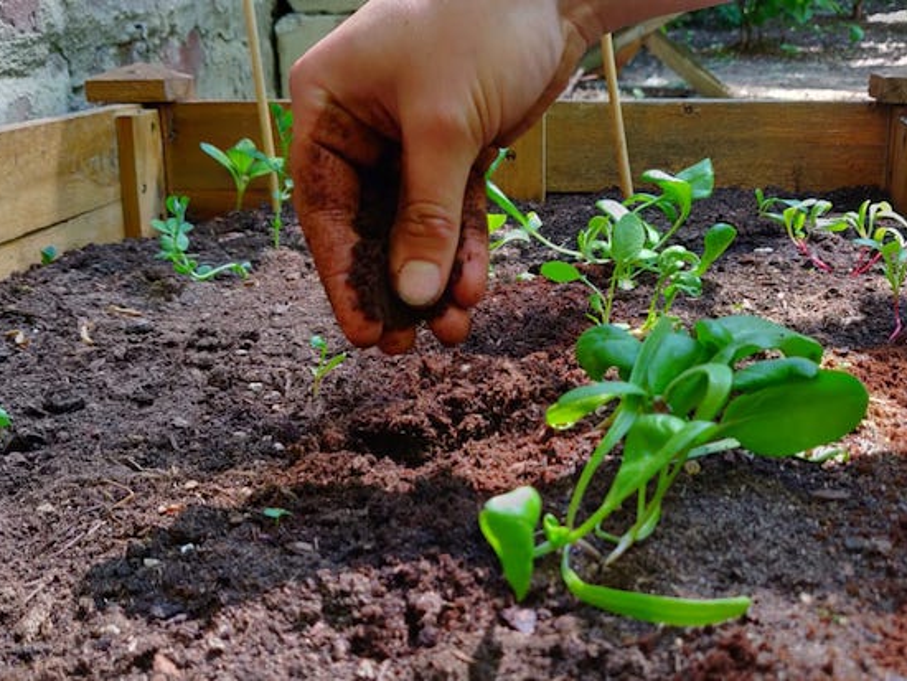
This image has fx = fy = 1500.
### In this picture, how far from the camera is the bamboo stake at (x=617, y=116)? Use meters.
1.40m.

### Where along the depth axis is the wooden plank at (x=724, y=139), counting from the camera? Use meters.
1.57m.

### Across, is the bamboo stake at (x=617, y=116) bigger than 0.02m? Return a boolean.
False

